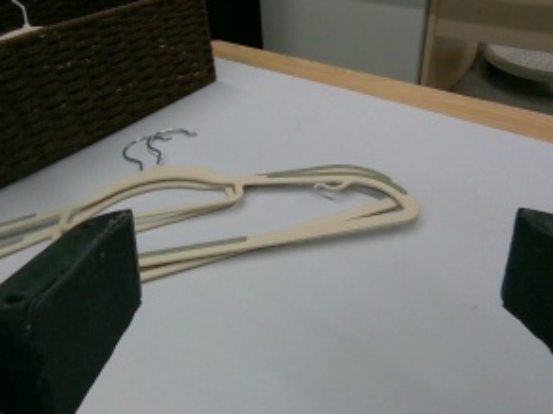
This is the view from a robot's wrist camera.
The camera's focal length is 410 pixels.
Pixel [21, 84] sits 15.0 in from the camera.
Between pixel [8, 252] and pixel [368, 10], the nearer to the camera turns out to be pixel [8, 252].
As for pixel [523, 72] and pixel [527, 237], the farther away is pixel [523, 72].
